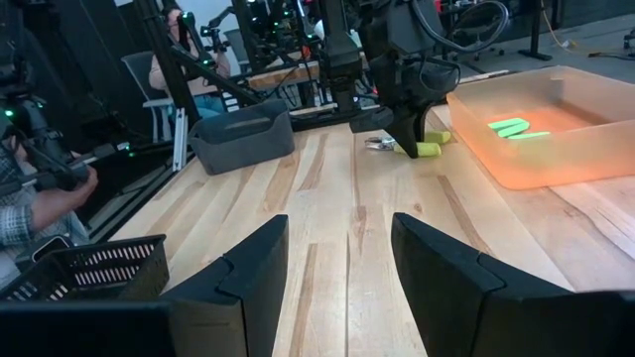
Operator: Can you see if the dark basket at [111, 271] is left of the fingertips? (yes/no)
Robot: yes
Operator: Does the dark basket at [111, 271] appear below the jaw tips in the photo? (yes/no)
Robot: yes
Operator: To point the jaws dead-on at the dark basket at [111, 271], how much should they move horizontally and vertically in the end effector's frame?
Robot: 247 mm to the left, 173 mm down
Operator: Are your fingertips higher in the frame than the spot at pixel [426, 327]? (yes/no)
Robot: yes
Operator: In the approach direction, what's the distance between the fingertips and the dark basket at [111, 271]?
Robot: 212 mm
